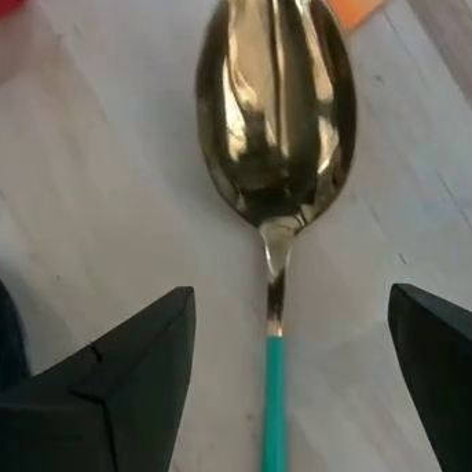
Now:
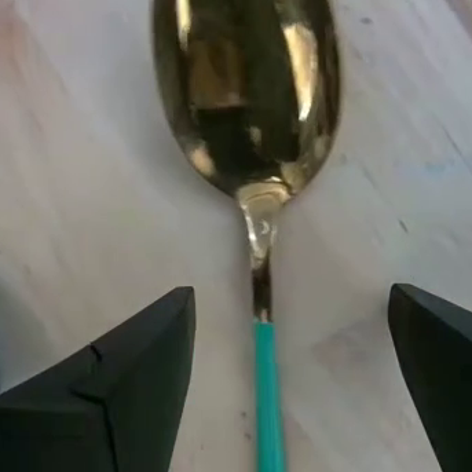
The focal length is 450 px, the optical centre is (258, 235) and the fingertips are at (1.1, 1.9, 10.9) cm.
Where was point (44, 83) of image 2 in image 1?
[86, 110]
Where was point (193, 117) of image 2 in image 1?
[227, 157]
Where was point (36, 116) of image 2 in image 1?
[76, 139]
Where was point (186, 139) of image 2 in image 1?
[219, 175]
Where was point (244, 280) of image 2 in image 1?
[260, 299]
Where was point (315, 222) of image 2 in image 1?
[326, 249]
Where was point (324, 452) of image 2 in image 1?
[321, 453]
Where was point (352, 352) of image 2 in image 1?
[352, 364]
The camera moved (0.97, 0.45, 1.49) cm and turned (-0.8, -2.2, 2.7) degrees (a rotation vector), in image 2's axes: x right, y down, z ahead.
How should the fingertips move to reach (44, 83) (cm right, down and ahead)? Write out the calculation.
In image 1: (86, 110)
Lens distortion: small
With the camera's turn undone = (86, 110) rotated by (0.8, 2.2, -2.7) degrees = (99, 113)
Shift in x = 99 − 44 = 55 px
Pixels from centre = 99 − 258 = -159 px
Depth = (focal length × move right − pixels from centre × move ahead) / shift = (450 × 0.97 − (-159) × 1.49) / 55 = (436.5 − (-236.91)) / 55 = 673.41 / 55 = 12.2 cm
Right of the camera = (x − centre x) × depth / focal length = (44 − 258) × 12.2 / 450 = -5.8 cm
Down from the camera = (y − centre y) × depth / focal length = (83 − 235) × 12.2 / 450 = -4.1 cm
Offset = (right, down, depth) − fingertips = (-5.8, -4.1, 12.2) − (1.1, 1.9, 10.9) = (-6.9, -6.0, 1.3) cm
Between the fingers? no
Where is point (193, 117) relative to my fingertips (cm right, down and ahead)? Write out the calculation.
In image 1: (227, 157)
Lens distortion: small
With the camera's turn undone = (227, 157) rotated by (0.8, 2.2, -2.7) degrees = (240, 152)
Shift in x = 240 − 193 = 47 px
Pixels from centre = 240 − 258 = -18 px
Depth = (focal length × move right − pixels from centre × move ahead) / shift = (450 × 0.97 − (-18) × 1.49) / 47 = (436.5 − (-26.82)) / 47 = 463.32 / 47 = 9.9 cm
Right of the camera = (x − centre x) × depth / focal length = (193 − 258) × 9.9 / 450 = -1.4 cm
Down from the camera = (y − centre y) × depth / focal length = (117 − 235) × 9.9 / 450 = -2.6 cm
Offset = (right, down, depth) − fingertips = (-1.4, -2.6, 9.9) − (1.1, 1.9, 10.9) = (-2.5, -4.5, -1.0) cm
Between the fingers? no
